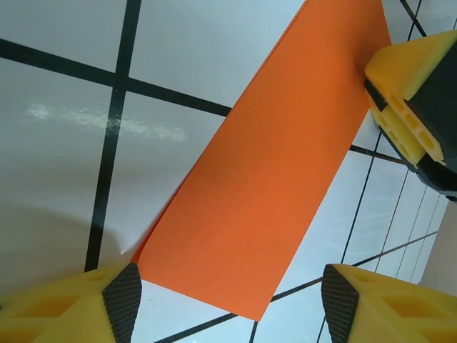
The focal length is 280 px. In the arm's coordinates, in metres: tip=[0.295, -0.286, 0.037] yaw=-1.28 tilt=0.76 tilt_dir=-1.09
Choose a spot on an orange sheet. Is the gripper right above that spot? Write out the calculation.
Orange sheet: at (221, 246)
Going straight down, the gripper lands at: (183, 241)
Error right in the picture ≈ 0.020 m
Error up in the picture ≈ -0.011 m
Picture right, in the arm's axes = (cos(yaw), sin(yaw)) = (cos(-1.28), sin(-1.28)) = (0.287, -0.958)
Picture up, in the arm's axes = (-sin(yaw), cos(yaw)) = (0.958, 0.287)
Move = error right · picture right + error up · picture up = 0.020 · (0.287, -0.958) + (-0.011) · (0.958, 0.287) = (-0.005, -0.022) m
Goal = tip + move = (0.295, -0.286) + (-0.005, -0.022) = (0.290, -0.308) m
Distance to move = √((-0.005)² + (-0.022)²) = 0.023 m
Lined up (within 0.02 m)? 0.023 ≥ 0.02, so no
